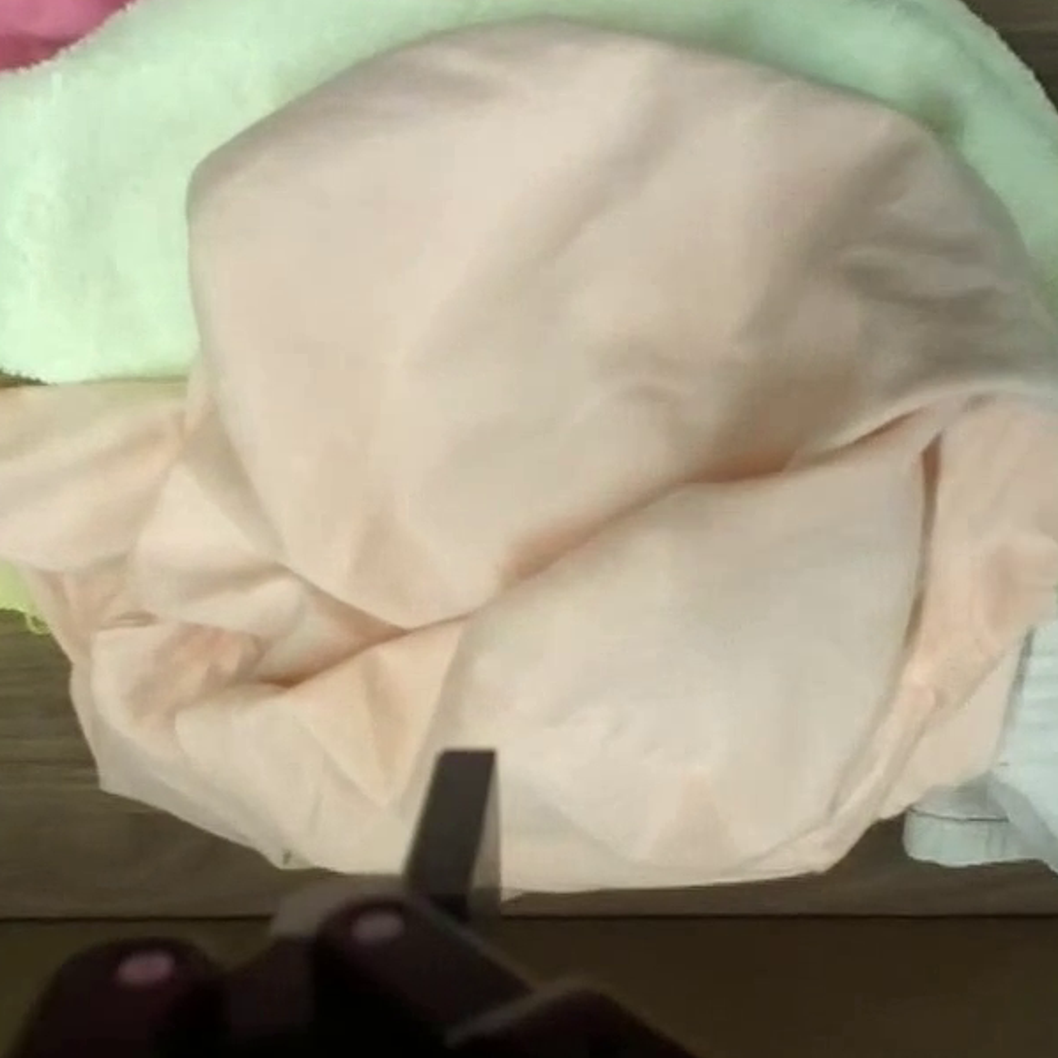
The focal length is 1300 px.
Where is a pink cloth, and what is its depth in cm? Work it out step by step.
Position in the image: (611, 489)
Edges: (262, 125), (819, 868)
Size in pixels = sqrt((819 - 262)**2 + (868 - 125)**2) = 929 px
True size ~ 20.4 cm
Distance from the camera = focal length * true size / size in pixels = 1300 * 20.4 / 929 = 28.5 cm
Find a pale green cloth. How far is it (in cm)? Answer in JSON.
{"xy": [13, 245], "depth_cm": 31.9}
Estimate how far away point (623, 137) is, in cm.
24.4
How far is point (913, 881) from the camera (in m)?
0.43
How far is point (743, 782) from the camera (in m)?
0.29
